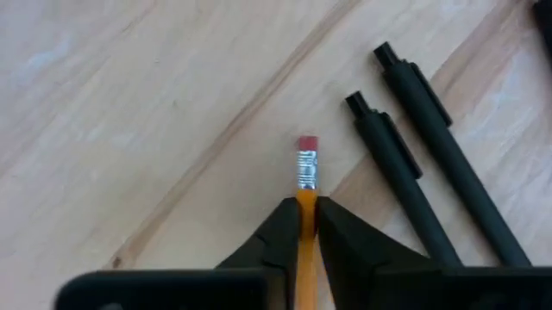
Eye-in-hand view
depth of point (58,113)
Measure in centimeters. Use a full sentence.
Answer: Relative to the camera, point (58,113) sits at a depth of 8.2 cm.
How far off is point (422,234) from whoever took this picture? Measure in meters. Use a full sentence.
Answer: Looking through the camera, point (422,234) is about 0.090 m away.
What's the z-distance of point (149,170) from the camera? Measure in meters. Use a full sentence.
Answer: Point (149,170) lies at roughly 0.086 m from the camera.
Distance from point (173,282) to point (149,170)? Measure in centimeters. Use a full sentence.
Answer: The real-world distance between point (149,170) and point (173,282) is approximately 5.9 cm.
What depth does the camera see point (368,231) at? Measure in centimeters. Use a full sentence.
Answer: Seen from the camera, point (368,231) lies at a depth of 7.4 cm.
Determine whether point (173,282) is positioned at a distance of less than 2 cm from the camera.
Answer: no
